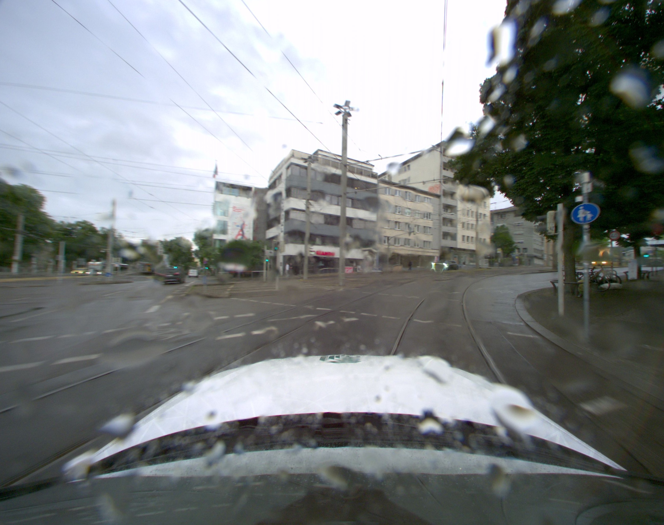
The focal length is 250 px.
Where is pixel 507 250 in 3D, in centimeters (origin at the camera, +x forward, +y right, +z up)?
(7157, 4915, 301)

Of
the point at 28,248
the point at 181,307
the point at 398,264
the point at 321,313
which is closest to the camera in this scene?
the point at 321,313

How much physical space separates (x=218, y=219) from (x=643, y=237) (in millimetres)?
46649

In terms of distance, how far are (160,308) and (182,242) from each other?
76217 mm

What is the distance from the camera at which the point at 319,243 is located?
3586 cm

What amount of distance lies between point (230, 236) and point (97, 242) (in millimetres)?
59496

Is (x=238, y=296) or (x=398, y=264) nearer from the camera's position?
(x=238, y=296)

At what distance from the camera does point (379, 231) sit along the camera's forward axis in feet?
135

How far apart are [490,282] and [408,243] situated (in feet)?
110

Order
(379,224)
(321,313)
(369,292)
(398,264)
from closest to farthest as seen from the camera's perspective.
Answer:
(321,313), (369,292), (379,224), (398,264)

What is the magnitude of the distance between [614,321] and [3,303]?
21.4 meters

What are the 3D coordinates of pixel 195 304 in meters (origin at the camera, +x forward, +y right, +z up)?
(9.31, -5.28, -1.62)

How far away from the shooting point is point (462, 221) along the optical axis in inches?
2016

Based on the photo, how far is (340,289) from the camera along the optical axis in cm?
1362

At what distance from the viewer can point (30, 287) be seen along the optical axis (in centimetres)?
2016

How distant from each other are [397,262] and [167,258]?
55050 mm

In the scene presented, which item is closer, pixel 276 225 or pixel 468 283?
pixel 468 283

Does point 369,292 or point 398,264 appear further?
point 398,264

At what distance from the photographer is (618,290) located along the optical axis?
10.8 m

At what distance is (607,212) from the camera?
450 inches

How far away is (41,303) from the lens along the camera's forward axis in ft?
35.1

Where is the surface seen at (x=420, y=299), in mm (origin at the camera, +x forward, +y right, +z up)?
(10048, 3394, -1536)

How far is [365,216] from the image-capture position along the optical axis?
39980mm
